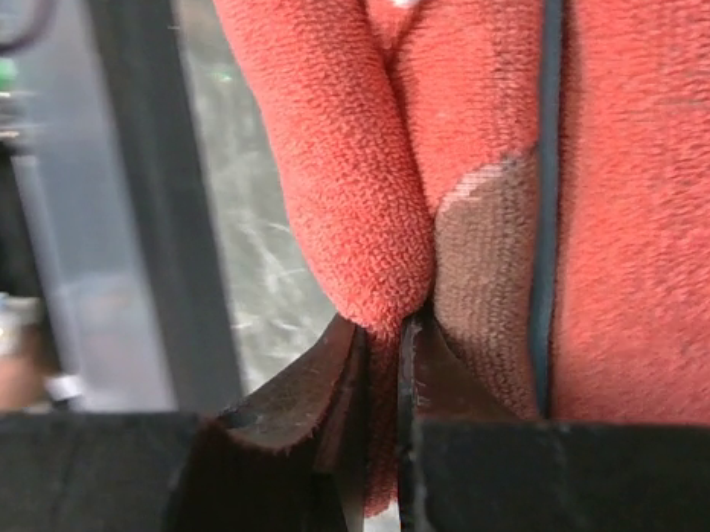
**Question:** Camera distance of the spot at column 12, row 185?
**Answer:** 91.6 cm

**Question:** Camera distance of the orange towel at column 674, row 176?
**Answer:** 8.7 cm

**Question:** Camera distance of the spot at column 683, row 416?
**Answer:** 9.7 cm

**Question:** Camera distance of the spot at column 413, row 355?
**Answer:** 10.2 cm

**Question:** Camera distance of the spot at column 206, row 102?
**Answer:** 26.1 cm

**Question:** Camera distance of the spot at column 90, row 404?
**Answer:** 67.3 cm

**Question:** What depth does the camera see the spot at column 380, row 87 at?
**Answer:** 10.9 cm

